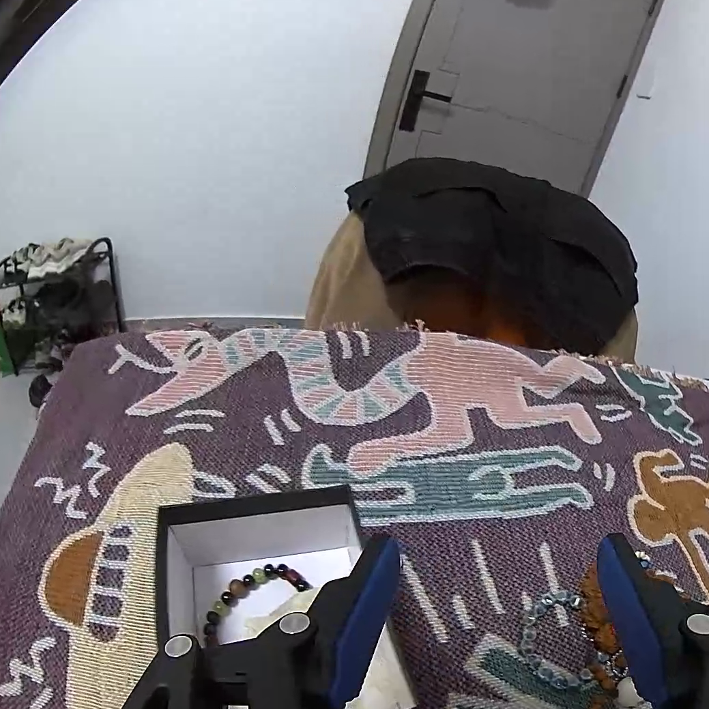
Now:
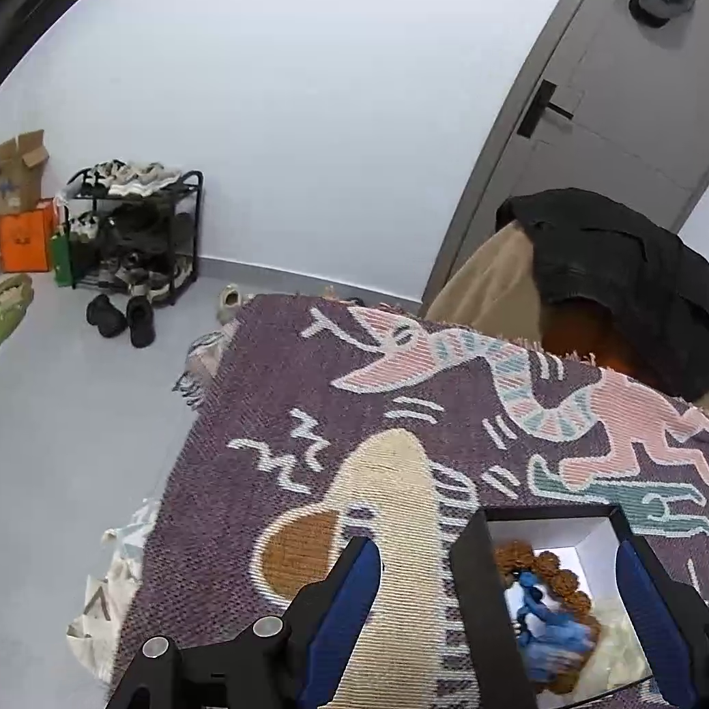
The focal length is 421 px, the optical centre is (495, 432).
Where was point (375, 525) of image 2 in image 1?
[131, 541]
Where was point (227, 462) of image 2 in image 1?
[32, 500]
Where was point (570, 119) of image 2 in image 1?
[450, 102]
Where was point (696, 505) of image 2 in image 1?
[563, 471]
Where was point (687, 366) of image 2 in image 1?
[578, 313]
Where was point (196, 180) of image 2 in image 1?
[105, 247]
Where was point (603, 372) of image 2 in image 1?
[423, 336]
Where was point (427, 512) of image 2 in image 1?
hidden
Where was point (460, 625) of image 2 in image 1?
hidden
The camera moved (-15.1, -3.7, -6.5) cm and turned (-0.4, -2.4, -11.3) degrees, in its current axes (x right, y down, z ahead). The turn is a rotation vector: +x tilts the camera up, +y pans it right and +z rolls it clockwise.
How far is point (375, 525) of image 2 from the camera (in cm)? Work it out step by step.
In image 1: (131, 541)
Lens distortion: too large to triangulate
Depth by eye ≈ 25.3 cm
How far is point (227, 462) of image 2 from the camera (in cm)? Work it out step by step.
In image 1: (32, 500)
Lens distortion: too large to triangulate
Depth by eye ≈ 22.9 cm
